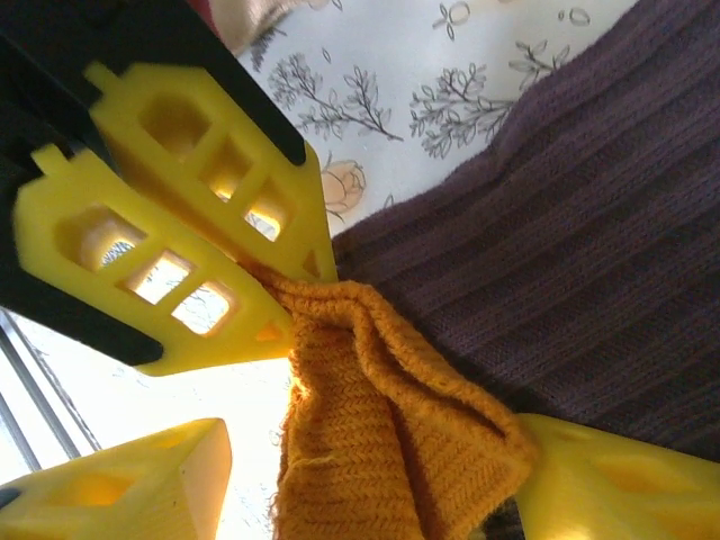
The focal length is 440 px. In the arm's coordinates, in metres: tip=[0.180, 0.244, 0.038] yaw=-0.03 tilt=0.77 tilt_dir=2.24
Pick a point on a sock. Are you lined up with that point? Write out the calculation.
Sock: at (556, 269)
Spot straight below the gripper: (368, 437)
Error right in the picture ≈ 0.038 m
Error up in the picture ≈ 0.034 m
Picture right, in the arm's axes = (cos(yaw), sin(yaw)) = (cos(-0.03), sin(-0.03)) = (1.000, -0.030)
Picture up, in the arm's axes = (-sin(yaw), cos(yaw)) = (0.030, 1.000)
Move = error right × picture right + error up × picture up = 0.038 × (1.000, -0.030) + 0.034 × (0.030, 1.000) = (0.039, 0.033) m
Target = tip + move = (0.180, 0.244) + (0.039, 0.033) = (0.219, 0.277) m
Length of the move = √(0.039² + 0.033²) = 0.051 m
Lined up (within 0.02 m)? 0.051 ≥ 0.02, so no
